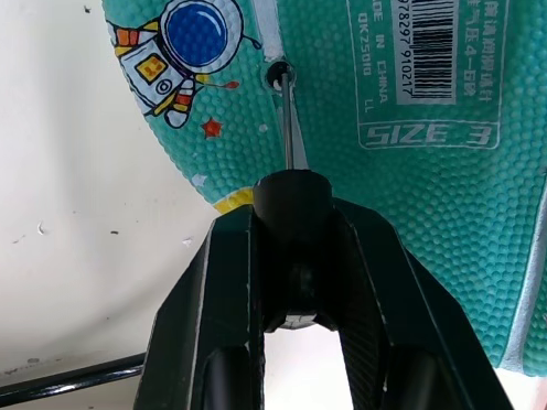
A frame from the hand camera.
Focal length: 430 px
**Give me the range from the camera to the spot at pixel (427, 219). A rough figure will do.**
~4 inches

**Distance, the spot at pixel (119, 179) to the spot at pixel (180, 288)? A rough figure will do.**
~3 inches

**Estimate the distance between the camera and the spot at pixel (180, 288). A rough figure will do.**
~3 inches

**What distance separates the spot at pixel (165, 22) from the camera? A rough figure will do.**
~4 inches

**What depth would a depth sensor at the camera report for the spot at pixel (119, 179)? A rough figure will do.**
~6 inches

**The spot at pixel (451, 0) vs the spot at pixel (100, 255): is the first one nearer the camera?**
yes

